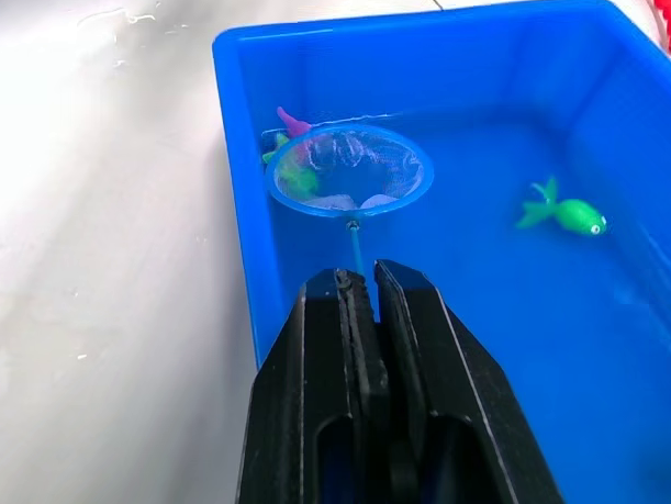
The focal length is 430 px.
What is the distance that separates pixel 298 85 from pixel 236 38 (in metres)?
0.038

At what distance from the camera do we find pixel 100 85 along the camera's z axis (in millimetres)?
292

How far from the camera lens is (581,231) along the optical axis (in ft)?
0.666

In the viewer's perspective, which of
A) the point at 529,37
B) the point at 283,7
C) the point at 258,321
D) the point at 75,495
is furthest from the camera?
the point at 283,7

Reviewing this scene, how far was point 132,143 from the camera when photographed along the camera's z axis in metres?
0.262

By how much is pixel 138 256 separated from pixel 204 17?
23.6 centimetres

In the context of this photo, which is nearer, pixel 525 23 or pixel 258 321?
pixel 258 321

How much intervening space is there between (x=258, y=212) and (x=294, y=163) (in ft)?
0.169

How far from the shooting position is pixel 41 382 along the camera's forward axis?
0.592 ft

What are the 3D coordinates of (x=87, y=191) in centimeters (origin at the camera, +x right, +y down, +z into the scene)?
(-13.9, -3.4, 23.8)

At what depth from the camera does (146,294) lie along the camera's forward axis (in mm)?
206

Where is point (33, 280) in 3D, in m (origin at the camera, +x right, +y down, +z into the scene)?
(-0.146, 0.014, 0.205)

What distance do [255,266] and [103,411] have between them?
0.348 ft

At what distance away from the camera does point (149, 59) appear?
0.312m

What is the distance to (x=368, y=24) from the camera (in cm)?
20.5

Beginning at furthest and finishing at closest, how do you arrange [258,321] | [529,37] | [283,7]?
[283,7], [529,37], [258,321]

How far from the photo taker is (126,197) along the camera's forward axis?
9.36 inches

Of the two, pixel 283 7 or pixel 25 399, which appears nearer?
pixel 25 399

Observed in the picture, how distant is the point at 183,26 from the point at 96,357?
27.3cm

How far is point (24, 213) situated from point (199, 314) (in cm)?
11.5

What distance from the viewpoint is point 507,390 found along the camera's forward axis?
0.061 m

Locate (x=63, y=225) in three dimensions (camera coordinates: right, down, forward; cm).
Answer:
(-14.3, -1.4, 22.4)

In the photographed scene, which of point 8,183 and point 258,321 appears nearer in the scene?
point 258,321
